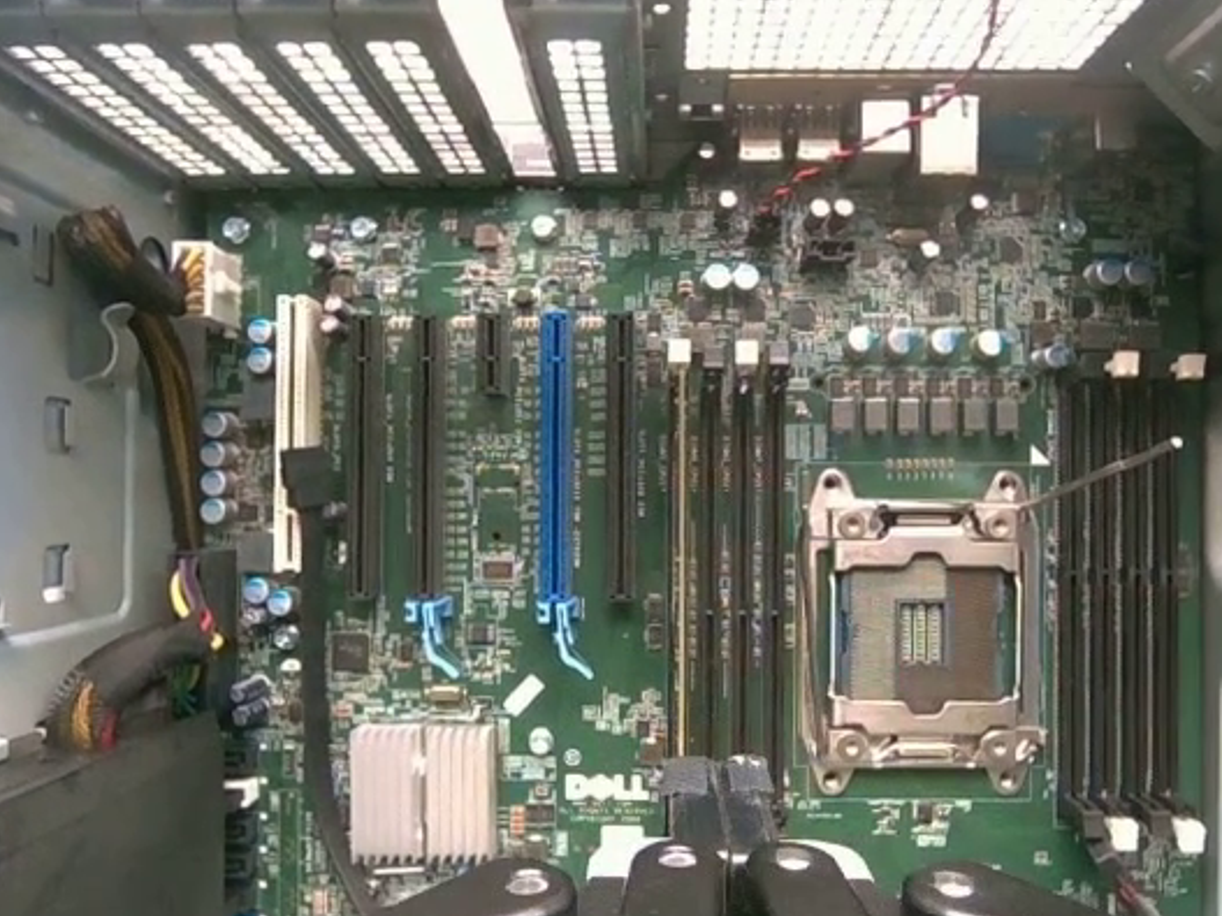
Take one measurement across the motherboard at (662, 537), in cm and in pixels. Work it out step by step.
Actual size: about 31.6 cm
Endpoints: (217, 539), (1197, 536)
Size in pixels = sqrt((1197 - 217)^2 + (539 - 536)^2) = 980 px
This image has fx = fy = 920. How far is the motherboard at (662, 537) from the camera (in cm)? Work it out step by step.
Depth = focal length * actual size / size in pixels = 920 * 31.6 / 980 = 29.7 cm
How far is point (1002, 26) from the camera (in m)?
0.23
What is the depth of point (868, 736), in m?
0.29
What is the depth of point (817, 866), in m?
0.11
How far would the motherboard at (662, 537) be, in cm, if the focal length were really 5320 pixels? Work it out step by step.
Depth = focal length * actual size / size in pixels = 5320 * 31.6 / 980 = 171.5 cm
